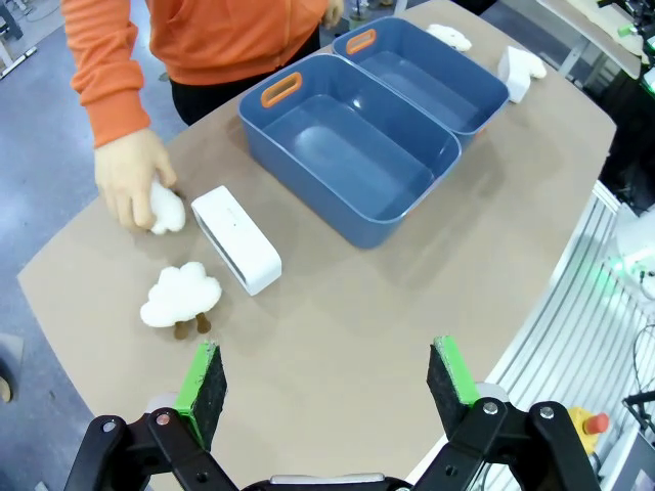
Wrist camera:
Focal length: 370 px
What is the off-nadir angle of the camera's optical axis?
around 24 degrees

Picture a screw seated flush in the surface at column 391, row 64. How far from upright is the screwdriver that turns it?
around 5 degrees

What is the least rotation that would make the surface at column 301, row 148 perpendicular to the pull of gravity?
around 1 degree

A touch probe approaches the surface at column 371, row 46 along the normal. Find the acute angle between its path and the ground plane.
around 6 degrees

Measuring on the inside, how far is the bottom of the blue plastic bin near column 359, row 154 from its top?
around 85 mm

